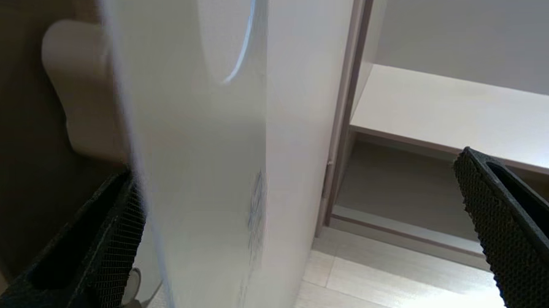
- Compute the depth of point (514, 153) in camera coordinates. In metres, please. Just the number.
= 1.10
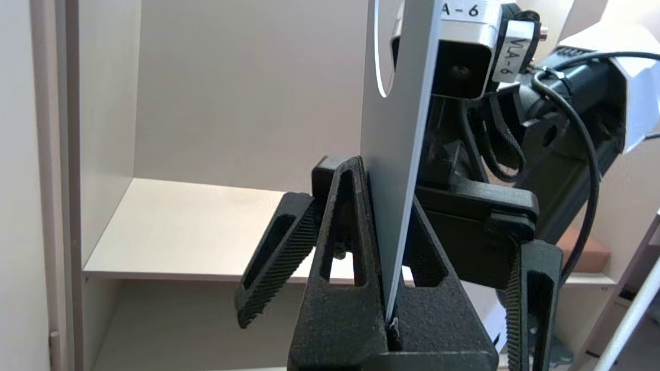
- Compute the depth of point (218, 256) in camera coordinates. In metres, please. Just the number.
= 0.95
